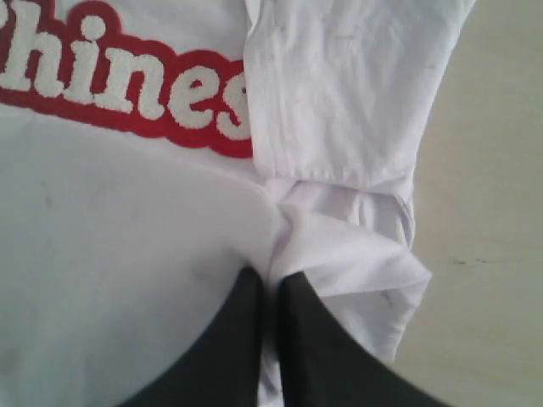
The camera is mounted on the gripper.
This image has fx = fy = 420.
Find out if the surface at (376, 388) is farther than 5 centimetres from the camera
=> Yes
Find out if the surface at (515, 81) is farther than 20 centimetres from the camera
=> Yes
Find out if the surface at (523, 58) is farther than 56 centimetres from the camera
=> No
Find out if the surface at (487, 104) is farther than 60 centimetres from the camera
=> No
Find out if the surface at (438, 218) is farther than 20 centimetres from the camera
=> Yes
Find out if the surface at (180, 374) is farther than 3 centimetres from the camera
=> Yes
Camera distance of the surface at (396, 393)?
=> About 6.1 centimetres
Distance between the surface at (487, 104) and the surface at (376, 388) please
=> About 26.7 centimetres
